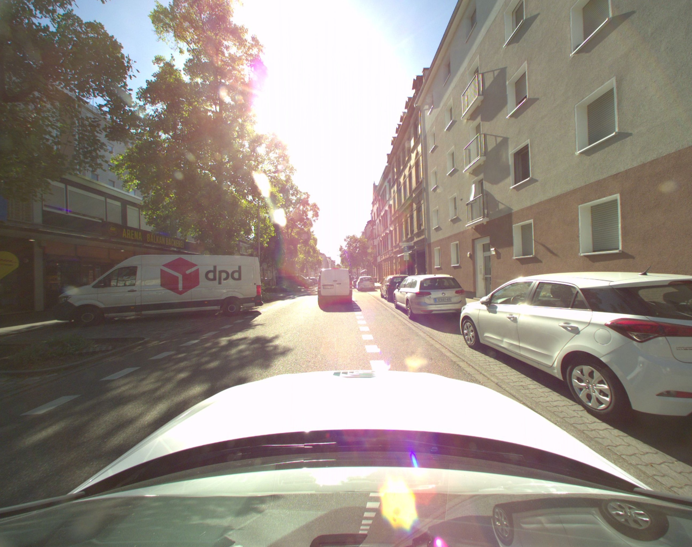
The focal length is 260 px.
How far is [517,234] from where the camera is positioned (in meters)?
10.3

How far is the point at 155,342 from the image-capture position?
6611 mm

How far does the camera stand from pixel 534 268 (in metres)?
9.19

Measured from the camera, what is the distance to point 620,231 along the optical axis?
6.31 m

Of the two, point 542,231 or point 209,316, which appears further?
point 209,316

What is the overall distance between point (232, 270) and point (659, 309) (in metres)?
11.6

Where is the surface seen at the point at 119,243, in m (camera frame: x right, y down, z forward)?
(-12.79, -1.55, 14.30)

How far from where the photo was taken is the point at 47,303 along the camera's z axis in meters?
12.4

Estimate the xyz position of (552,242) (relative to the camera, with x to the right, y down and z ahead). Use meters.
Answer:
(6.52, -0.93, 8.39)

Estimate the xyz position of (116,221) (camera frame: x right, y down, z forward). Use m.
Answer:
(-14.98, -3.22, 16.58)

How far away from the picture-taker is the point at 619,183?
6316 millimetres

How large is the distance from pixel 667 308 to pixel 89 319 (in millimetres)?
13687

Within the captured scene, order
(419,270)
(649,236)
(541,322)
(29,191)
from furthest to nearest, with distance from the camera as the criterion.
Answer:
1. (419,270)
2. (29,191)
3. (649,236)
4. (541,322)

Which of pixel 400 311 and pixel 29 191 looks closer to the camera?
pixel 29 191

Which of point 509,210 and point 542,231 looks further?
point 509,210

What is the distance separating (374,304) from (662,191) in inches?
386

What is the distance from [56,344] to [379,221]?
43.2 metres

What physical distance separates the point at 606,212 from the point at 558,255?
1.65 meters

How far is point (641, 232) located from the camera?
588 centimetres

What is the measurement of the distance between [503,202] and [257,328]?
35.0 feet

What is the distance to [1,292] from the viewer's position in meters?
11.3

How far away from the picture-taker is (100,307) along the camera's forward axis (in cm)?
917

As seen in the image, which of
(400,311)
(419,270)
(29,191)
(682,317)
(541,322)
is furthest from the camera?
(419,270)
